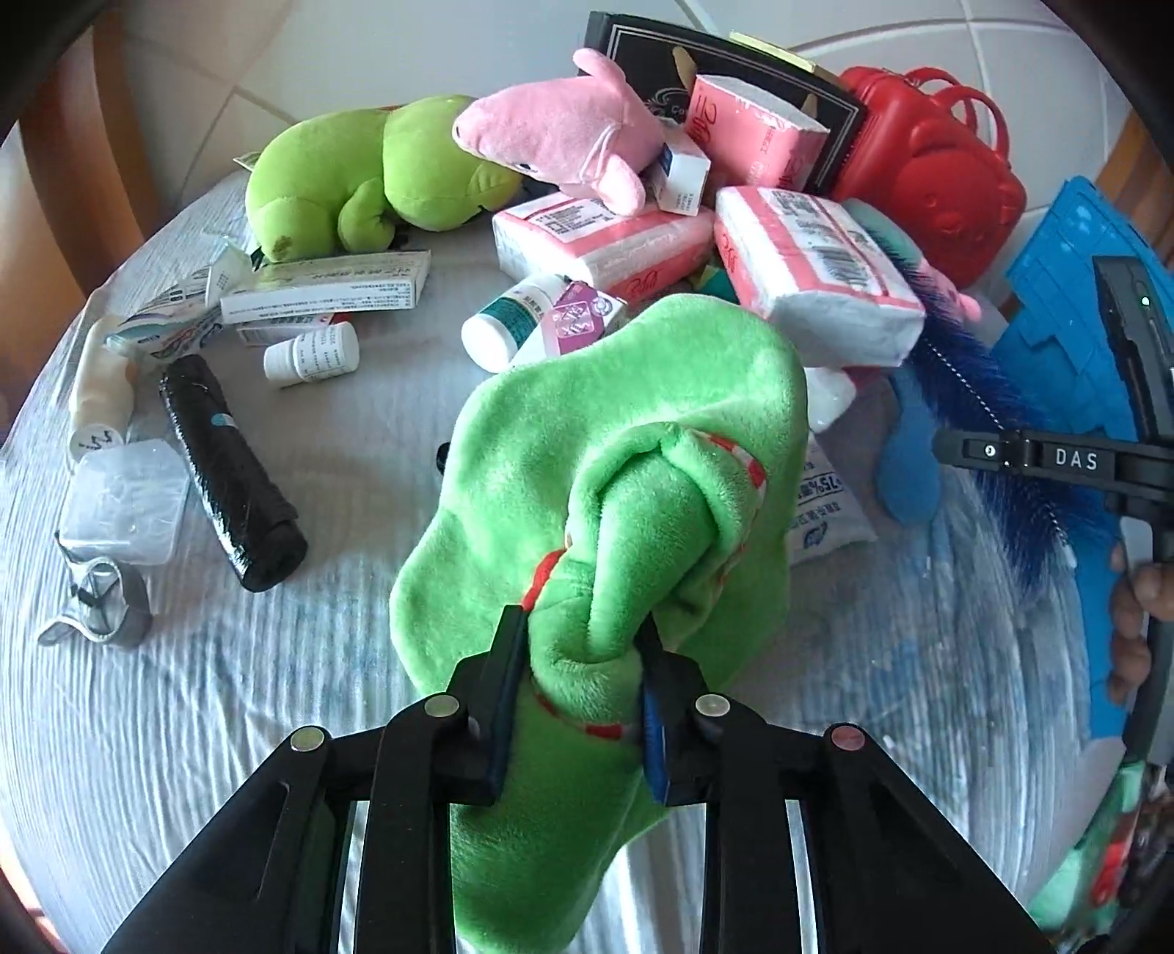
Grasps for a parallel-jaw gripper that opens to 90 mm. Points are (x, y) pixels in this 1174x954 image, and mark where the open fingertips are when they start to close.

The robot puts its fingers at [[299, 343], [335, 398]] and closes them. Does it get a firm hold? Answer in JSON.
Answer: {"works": false, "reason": "blocked"}

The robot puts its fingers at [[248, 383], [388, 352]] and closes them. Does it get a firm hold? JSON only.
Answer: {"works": true}

